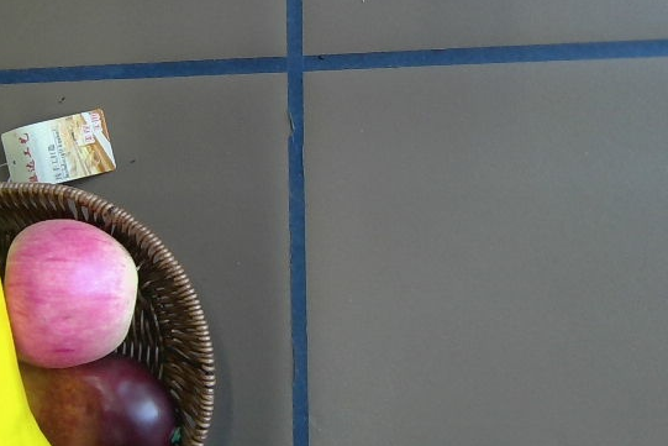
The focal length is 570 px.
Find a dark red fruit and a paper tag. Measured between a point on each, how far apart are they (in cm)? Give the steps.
Dark red fruit: pixel (106, 414), depth ≈ 31.7 cm
Paper tag: pixel (58, 143), depth ≈ 37.7 cm
Gap across the image ≈ 16.1 cm
Depth gap = 37.7 - 31.7 = 6.0 cm
Distance = √(gap across the image² + depth gap²) = √(16.1² + 6.0²) = 17.2 cm
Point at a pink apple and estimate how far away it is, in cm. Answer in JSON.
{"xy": [68, 294], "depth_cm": 29.7}
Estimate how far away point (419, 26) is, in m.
0.35
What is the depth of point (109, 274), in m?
0.31
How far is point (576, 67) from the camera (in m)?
0.34
